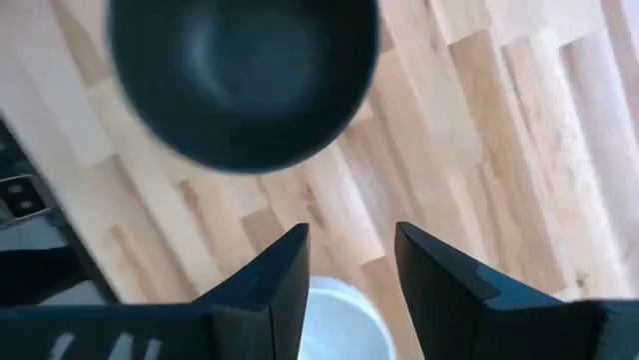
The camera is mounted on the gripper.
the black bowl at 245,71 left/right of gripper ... Left
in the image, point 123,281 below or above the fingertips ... Below
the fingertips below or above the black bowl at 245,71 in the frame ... Below
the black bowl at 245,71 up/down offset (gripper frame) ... 4.5 centimetres up
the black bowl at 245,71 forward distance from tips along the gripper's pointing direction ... 20.5 centimetres
